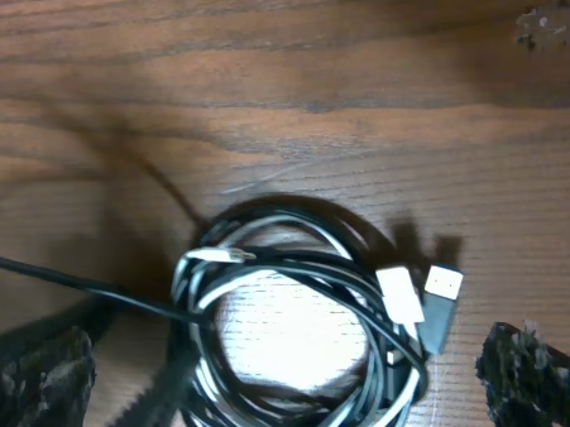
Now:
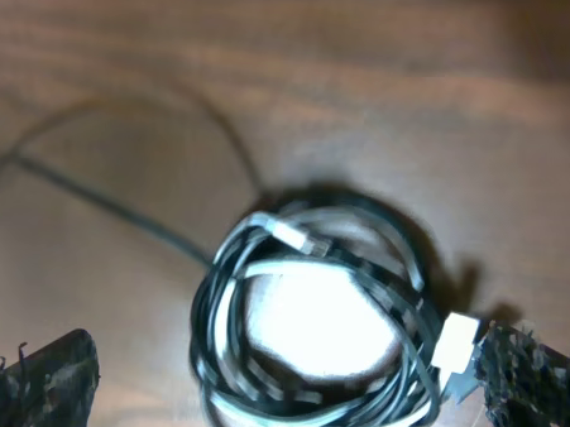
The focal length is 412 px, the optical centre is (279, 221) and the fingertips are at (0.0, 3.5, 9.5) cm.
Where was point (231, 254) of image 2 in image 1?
[183, 290]
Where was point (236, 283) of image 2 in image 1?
[198, 319]
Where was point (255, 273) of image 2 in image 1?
[210, 300]
